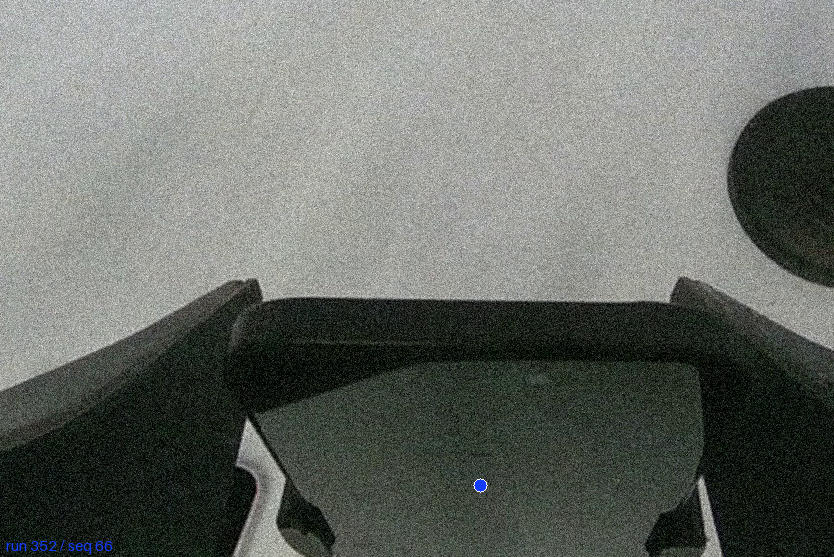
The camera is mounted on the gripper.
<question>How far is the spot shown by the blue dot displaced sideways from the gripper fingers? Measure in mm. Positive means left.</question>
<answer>-3</answer>
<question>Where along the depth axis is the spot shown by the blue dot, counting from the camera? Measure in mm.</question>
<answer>126</answer>
